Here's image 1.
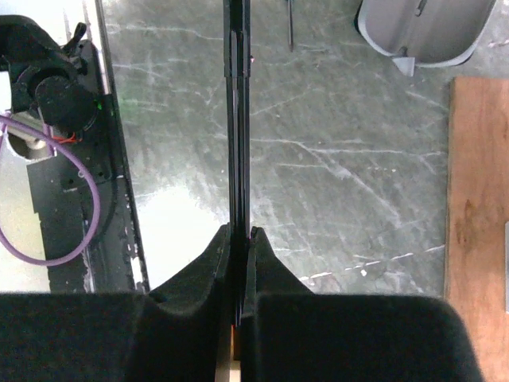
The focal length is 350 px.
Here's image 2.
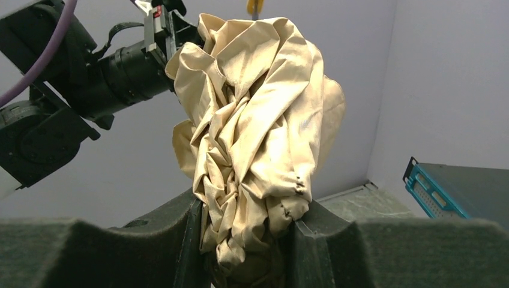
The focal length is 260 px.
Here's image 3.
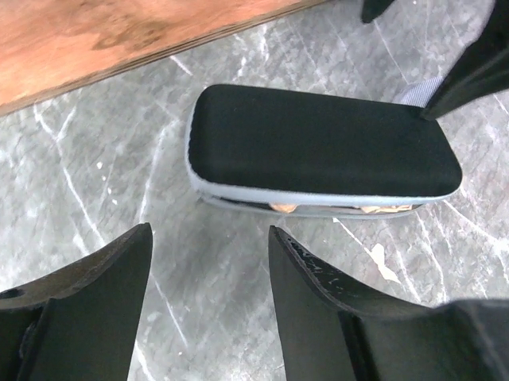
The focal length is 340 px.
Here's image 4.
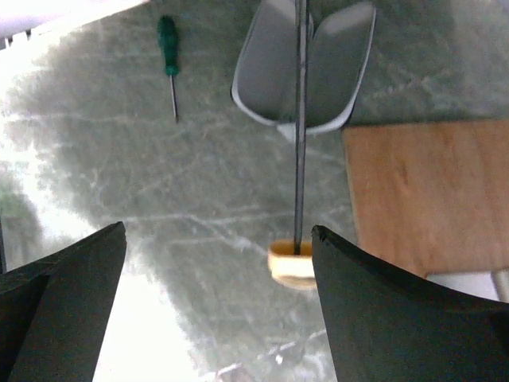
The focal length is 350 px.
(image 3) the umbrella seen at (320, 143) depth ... 8 in
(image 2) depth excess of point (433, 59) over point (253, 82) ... 18 in
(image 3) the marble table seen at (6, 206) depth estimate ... 9 in
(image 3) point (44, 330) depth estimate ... 2 in
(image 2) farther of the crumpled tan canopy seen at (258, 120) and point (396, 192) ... Point (396, 192)
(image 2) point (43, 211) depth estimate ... 23 in
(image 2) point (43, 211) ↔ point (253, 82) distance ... 27 in
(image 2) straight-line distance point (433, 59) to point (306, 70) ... 24 in
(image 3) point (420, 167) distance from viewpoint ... 9 in
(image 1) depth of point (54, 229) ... 17 in
